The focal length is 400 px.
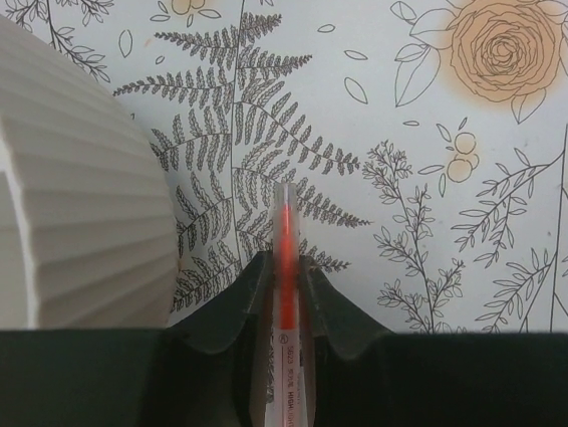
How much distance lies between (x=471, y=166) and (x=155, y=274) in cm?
11.9

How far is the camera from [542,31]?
14.5 centimetres

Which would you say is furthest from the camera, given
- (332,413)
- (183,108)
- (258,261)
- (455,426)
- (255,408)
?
(183,108)

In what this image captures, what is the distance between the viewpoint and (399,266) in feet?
0.49

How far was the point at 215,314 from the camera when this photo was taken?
0.285 feet

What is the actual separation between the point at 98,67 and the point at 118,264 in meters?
0.10

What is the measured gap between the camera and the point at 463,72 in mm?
147

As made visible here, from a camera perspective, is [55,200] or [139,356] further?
[55,200]

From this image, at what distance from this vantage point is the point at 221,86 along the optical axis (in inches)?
6.02

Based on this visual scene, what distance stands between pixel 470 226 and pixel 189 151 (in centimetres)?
11.2

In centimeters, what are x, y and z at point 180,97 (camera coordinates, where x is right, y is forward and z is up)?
(-4.1, 15.4, 4.5)

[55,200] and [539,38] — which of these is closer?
[55,200]

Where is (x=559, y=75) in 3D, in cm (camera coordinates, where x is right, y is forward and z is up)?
(10.4, 14.5, 5.2)

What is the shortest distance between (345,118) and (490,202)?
0.209 feet

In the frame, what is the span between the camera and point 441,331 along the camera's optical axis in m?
0.15

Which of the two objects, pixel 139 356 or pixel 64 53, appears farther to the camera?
pixel 64 53

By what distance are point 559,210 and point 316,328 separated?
0.12 meters

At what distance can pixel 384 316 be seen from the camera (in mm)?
152

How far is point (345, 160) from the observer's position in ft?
0.49

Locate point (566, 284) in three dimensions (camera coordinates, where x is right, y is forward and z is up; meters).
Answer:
(0.108, 0.147, -0.027)

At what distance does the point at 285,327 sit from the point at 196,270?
0.04 metres

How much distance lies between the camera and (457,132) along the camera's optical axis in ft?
0.48

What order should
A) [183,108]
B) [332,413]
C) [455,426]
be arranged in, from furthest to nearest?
[183,108]
[332,413]
[455,426]
